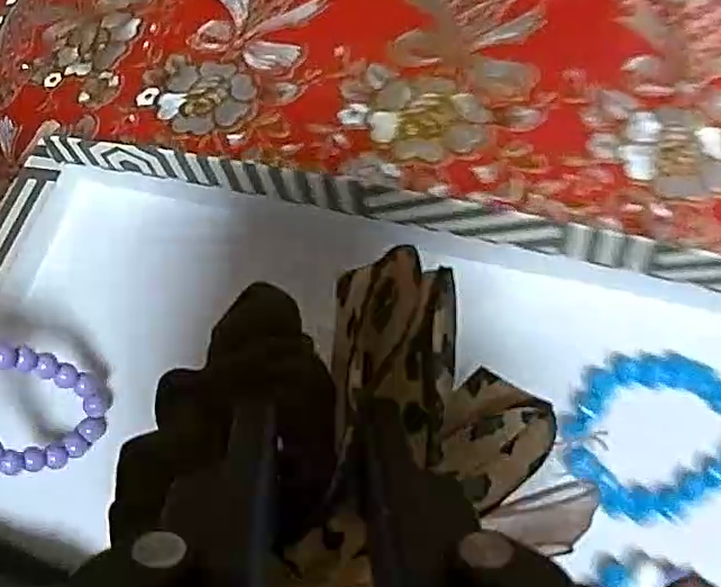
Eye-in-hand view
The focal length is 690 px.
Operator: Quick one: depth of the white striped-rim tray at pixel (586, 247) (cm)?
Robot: Roughly 21.9 cm from the viewpoint.
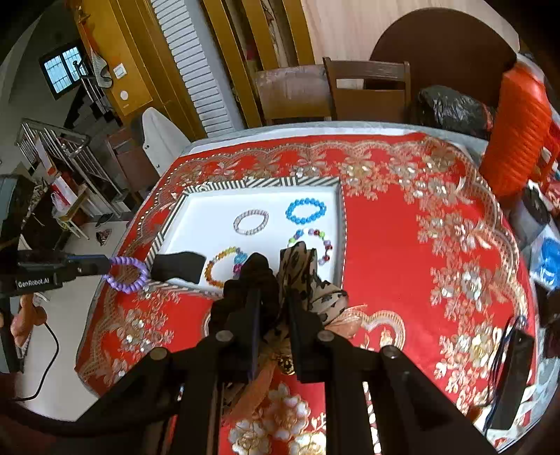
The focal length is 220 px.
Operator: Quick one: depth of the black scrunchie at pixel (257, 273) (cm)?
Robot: Roughly 14.0 cm from the viewpoint.
